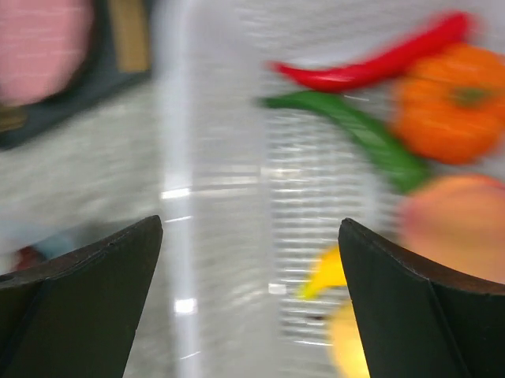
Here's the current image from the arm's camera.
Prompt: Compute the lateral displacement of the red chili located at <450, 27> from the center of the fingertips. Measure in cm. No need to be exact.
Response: 14 cm right

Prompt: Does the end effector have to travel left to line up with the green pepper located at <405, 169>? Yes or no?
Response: No

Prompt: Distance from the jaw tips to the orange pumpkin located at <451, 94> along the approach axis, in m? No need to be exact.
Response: ~0.09 m

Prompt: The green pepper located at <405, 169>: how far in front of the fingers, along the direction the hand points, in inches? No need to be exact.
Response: ~3 in

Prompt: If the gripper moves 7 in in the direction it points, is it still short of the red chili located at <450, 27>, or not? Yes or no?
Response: No

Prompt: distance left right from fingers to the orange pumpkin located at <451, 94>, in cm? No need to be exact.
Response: 13 cm right

